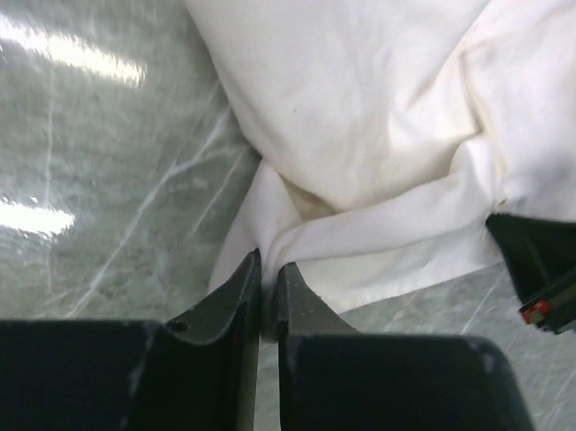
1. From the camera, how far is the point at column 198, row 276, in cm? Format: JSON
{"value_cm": 21.6}
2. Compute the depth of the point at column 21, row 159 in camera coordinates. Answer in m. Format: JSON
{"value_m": 0.169}
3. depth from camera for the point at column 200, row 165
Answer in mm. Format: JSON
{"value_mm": 202}
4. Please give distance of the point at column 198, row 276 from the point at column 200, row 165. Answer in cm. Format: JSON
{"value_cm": 6.6}
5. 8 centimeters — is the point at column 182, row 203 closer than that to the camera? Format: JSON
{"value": false}
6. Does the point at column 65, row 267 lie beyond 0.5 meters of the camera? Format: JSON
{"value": false}
